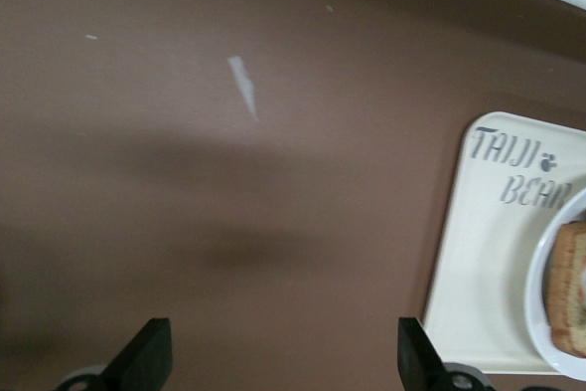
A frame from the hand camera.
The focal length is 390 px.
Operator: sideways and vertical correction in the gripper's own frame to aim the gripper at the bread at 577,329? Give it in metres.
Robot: Right by 0.282 m / down by 0.109 m
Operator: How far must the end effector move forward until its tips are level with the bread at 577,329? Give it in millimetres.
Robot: 216 mm
